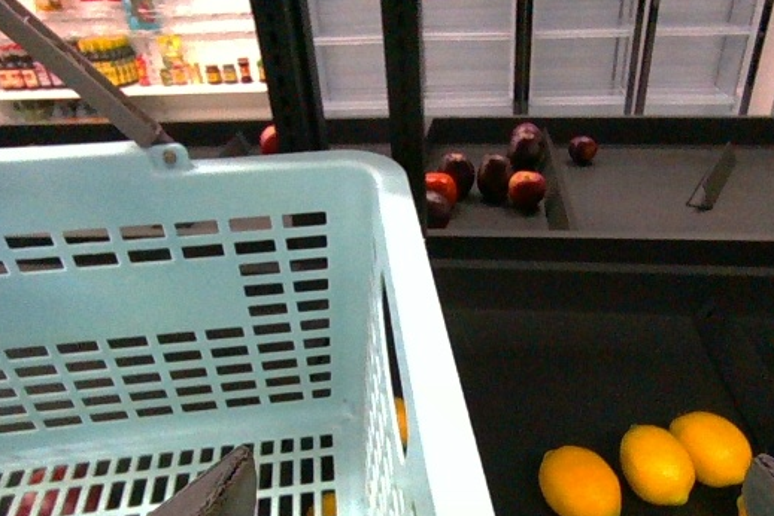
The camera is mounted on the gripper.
(1) How far are the fingers' ends from the basket at 176,309? I need it in inches.
Solution: 12.5 inches.
